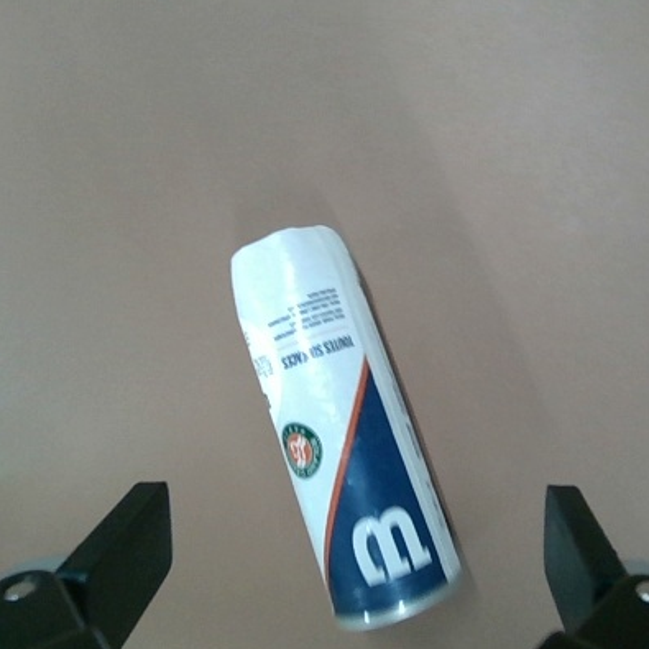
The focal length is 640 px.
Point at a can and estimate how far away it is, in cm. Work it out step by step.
Pixel: (386, 557)
Opposite edges: (281, 230), (406, 617)
Apparent span = √((406 − 281)² + (617 − 230)²) = 407 px
Real span ≈ 21.1 cm
Distance = focal length × real span ÷ apparent span = 640 × 21.1 ÷ 407 = 33.2 cm
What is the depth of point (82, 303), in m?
0.454
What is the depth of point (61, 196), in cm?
46.5
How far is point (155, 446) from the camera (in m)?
0.430
